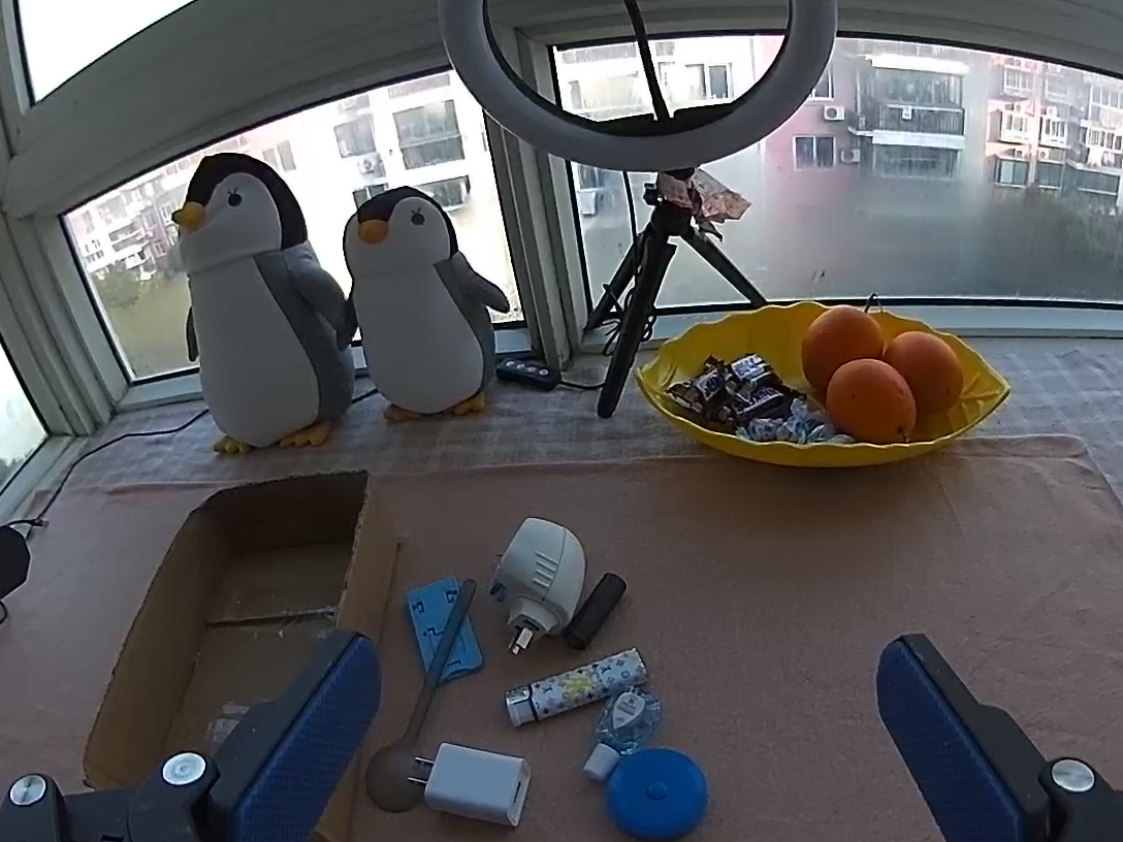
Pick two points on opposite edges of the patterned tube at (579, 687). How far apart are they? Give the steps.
True size ≈ 8.3 cm
Opposite edges: (506, 713), (644, 665)
Size in pixels = √((644 − 506)² + (713 − 665)²) = 146 px
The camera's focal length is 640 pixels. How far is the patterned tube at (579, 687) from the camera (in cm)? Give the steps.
Depth = focal length × true size ÷ size in pixels = 640 × 8.3 ÷ 146 = 36.4 cm
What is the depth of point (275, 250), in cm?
51.6
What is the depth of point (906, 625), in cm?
35.8
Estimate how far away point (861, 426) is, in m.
0.45
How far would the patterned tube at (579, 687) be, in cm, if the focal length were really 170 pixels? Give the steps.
Depth = focal length × true size ÷ size in pixels = 170 × 8.3 ÷ 146 = 9.7 cm
